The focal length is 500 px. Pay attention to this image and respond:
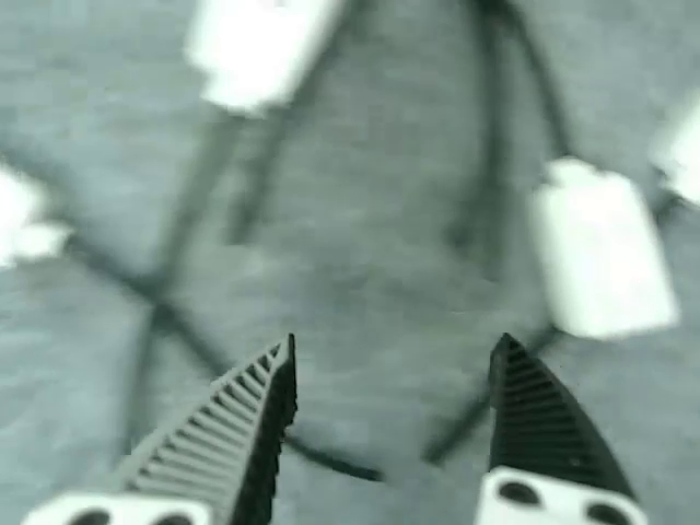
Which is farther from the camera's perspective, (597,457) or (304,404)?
(304,404)

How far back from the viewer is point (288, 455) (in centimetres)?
14.4

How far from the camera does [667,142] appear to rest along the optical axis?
149 mm

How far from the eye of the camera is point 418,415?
147 mm

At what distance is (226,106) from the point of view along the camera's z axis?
0.14 m

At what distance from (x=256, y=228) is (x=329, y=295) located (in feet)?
0.09

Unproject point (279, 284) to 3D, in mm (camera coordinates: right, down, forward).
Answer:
(-17, 8, 142)

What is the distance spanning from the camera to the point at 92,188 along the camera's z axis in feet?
0.45

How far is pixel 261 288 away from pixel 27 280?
0.06 m

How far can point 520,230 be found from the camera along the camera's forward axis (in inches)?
5.79

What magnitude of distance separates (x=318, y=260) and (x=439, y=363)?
4.6cm

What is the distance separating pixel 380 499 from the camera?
14.9 centimetres

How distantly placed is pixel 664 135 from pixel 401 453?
0.12 meters

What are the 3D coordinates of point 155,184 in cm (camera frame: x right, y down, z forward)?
(-5.1, -2.1, 13.9)

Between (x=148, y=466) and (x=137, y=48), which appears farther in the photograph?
(x=137, y=48)

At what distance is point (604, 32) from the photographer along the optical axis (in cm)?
14.3

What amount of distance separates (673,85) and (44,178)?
0.18 meters

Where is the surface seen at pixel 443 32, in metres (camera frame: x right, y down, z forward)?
(0.029, -0.063, 0.140)

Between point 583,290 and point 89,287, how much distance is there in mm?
138

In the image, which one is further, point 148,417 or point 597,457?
point 148,417

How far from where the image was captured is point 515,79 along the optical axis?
142 mm
